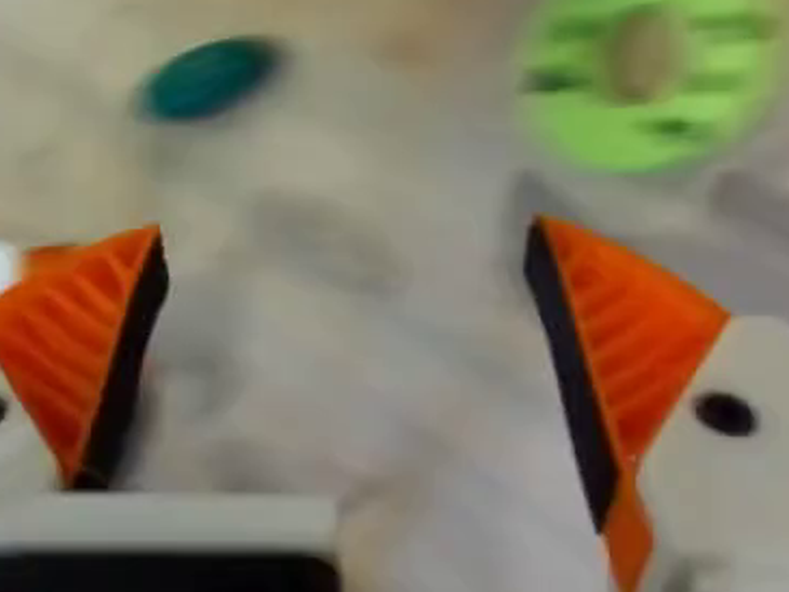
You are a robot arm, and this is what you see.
Estimate the vegetable's real width, not how big it looks in the image. Somewhere near 38 mm.
For this photo, is the vegetable or the disc closer to the camera? That would be the disc.
Estimate, in the real 3D scene, the distance from the vegetable at (208, 76) to the disc at (651, 37). It's about 218 mm.
